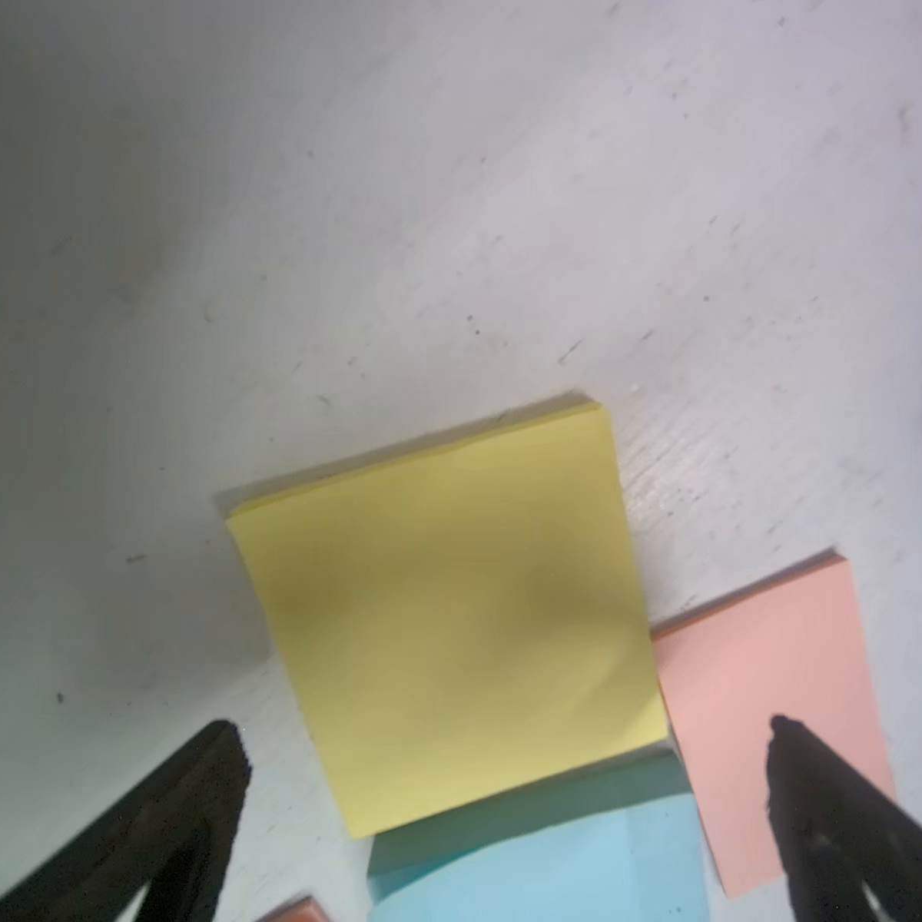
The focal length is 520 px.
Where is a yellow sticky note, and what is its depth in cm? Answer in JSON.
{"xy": [445, 571], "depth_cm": 11.2}
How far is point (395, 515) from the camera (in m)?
0.11
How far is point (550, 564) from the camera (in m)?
0.11
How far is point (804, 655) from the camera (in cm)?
12.6
